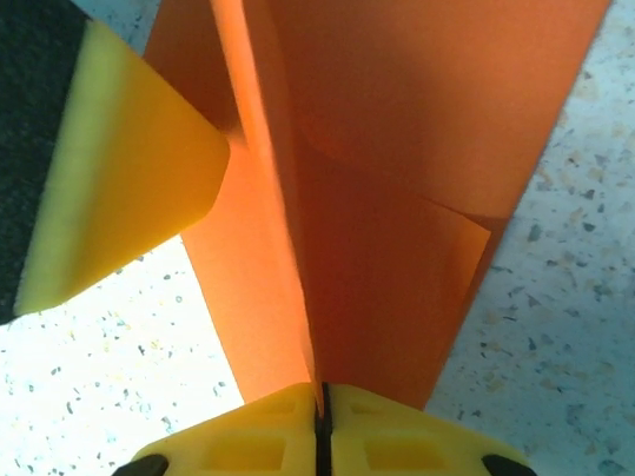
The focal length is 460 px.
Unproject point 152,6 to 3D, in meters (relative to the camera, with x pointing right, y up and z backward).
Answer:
(-0.042, 0.058, -0.115)

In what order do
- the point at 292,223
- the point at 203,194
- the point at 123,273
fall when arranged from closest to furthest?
the point at 203,194 < the point at 292,223 < the point at 123,273

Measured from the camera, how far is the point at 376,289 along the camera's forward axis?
0.10 m

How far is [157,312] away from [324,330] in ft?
0.16

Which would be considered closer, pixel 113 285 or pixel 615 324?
pixel 615 324

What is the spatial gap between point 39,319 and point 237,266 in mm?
75

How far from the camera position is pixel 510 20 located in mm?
83

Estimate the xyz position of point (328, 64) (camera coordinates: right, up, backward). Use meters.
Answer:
(0.002, 0.036, -0.096)

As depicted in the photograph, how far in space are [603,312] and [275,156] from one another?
0.232 ft

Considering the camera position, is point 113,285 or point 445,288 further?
point 113,285

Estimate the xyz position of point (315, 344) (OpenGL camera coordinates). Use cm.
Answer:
(-0.1, -2.3, -9.9)

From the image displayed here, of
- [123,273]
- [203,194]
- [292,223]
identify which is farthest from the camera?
[123,273]

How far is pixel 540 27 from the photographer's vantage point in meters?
0.08

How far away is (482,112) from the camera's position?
0.281ft

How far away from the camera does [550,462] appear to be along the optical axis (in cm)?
8.7

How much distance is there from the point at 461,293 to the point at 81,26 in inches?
2.96

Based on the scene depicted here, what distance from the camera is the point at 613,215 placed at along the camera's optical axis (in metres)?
0.08

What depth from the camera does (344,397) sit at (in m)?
0.08

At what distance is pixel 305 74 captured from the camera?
0.10 meters

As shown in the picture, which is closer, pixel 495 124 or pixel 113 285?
pixel 495 124

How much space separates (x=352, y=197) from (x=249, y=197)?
0.03 metres

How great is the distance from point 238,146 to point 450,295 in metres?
0.06

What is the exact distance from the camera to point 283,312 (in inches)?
4.21
